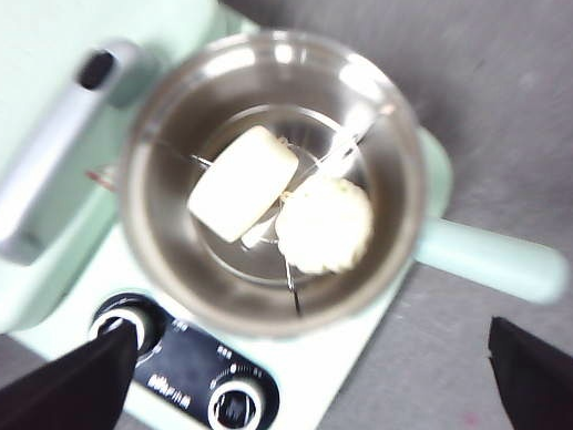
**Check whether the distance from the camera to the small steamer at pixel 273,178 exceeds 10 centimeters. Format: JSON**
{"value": true}

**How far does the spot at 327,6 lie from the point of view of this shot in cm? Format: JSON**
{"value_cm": 39.6}

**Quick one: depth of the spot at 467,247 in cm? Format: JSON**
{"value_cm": 26.2}

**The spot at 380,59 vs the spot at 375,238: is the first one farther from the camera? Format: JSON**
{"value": true}

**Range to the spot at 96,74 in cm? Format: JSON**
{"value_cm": 26.8}

